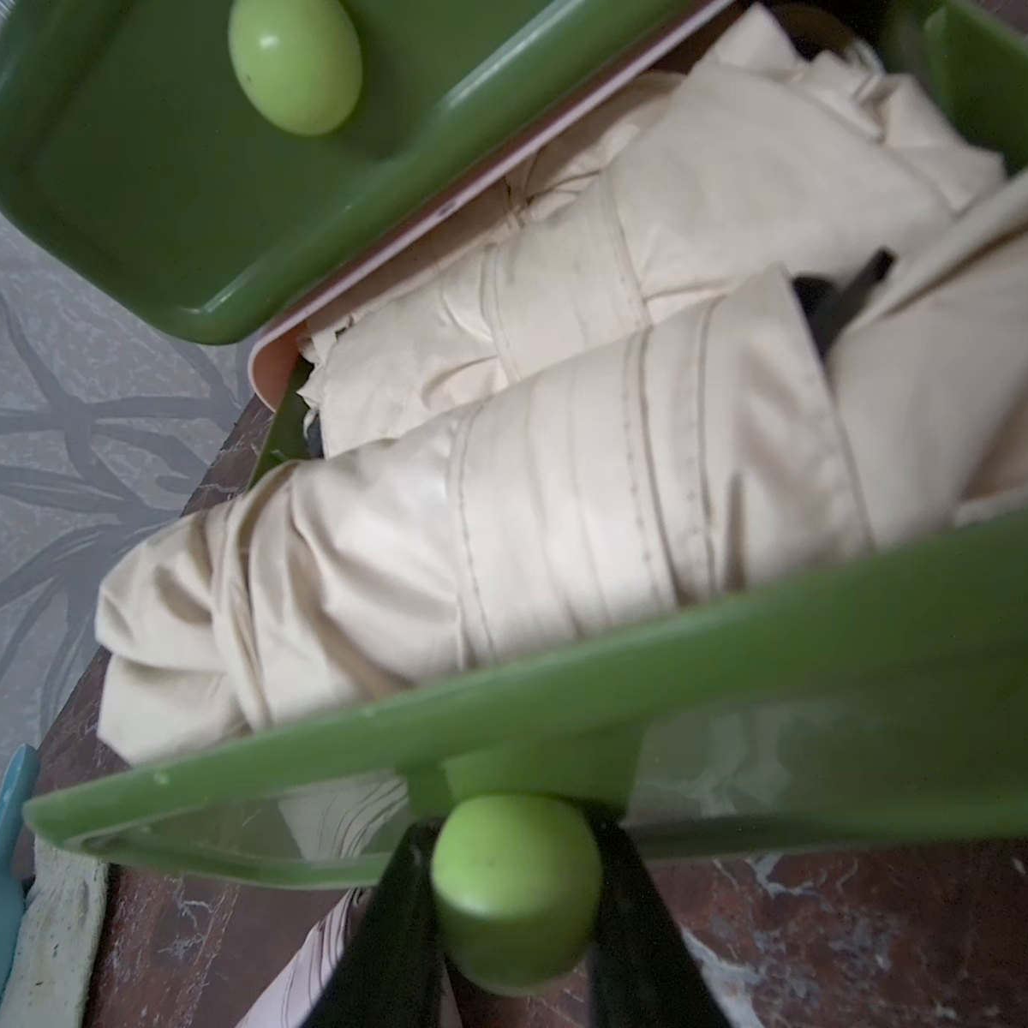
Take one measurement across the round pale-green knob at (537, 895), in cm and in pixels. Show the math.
True size ≈ 2.0 cm
Endpoints: (435, 895), (599, 895)
Size in the image = 599 - 435 = 164 px
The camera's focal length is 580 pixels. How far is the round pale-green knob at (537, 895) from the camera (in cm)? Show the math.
Distance = focal length * true size / size in the image = 580 * 2.0 / 164 = 7.1 cm
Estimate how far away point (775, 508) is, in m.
0.061
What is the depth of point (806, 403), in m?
0.061
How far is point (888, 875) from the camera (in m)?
0.147
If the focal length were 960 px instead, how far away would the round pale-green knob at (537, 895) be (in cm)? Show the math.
Distance = focal length * true size / size in the image = 960 * 2.0 / 164 = 11.7 cm
